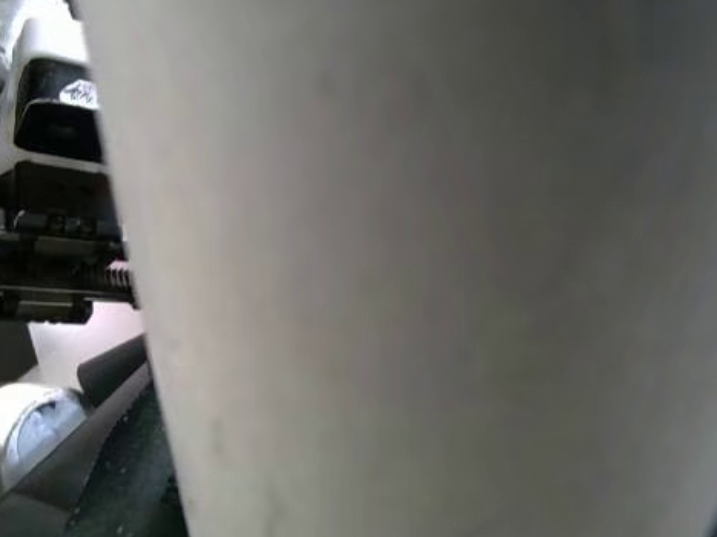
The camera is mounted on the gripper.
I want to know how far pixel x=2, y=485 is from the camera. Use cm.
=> about 30.1 centimetres
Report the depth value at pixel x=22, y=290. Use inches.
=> about 7.6 inches
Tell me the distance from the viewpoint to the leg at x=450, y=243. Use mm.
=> about 47 millimetres
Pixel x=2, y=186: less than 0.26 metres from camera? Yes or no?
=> yes
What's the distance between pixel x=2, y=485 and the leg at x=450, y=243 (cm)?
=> about 33.0 centimetres
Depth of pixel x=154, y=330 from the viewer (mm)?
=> about 63 millimetres
